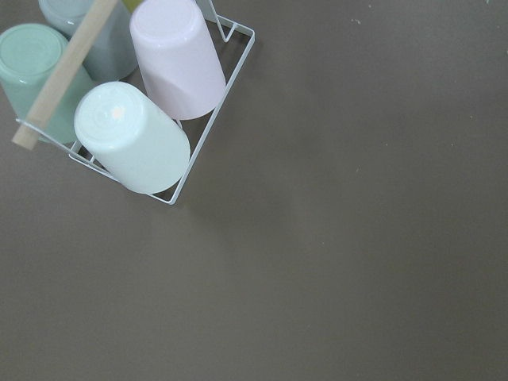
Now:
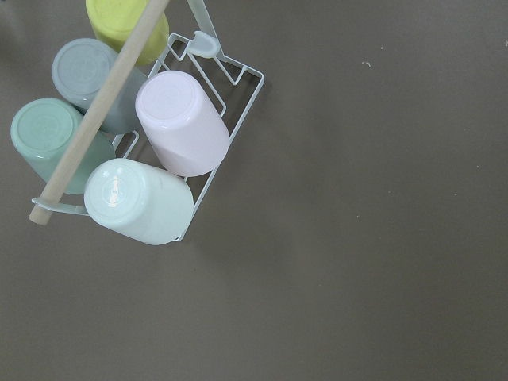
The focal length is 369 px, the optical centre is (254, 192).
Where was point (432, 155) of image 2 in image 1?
[427, 107]
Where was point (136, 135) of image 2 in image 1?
hidden
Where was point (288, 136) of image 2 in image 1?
[282, 93]
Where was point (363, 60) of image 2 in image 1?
[352, 18]
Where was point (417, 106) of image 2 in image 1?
[409, 60]
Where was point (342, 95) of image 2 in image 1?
[334, 51]
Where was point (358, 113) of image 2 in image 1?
[351, 68]
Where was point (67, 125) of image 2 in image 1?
[54, 50]
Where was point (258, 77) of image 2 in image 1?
[248, 35]
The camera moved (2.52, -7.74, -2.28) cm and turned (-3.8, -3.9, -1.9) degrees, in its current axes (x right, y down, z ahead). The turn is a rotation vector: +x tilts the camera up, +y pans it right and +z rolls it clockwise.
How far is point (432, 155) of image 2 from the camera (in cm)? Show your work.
Match in image 1: (427, 107)
Lens distortion: small
Without the rotation = (427, 107) rotated by (3.8, 3.9, 1.9) degrees = (465, 84)
Shift in y = 84 − 155 = -71 px
Pixels from centre = 84 − 192 = -108 px
Depth = (focal length × move down − pixels from centre × move ahead) / shift = (369 × (-7.74) − (-108) × (-2.28)) / (-71) = (-2856.06 − 246.24) / (-71) = -3102.3 / (-71) = 43.7 cm
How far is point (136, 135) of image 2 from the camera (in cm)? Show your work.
Match in image 1: hidden, so can't triangulate
Depth by eye ≈ 45.3 cm
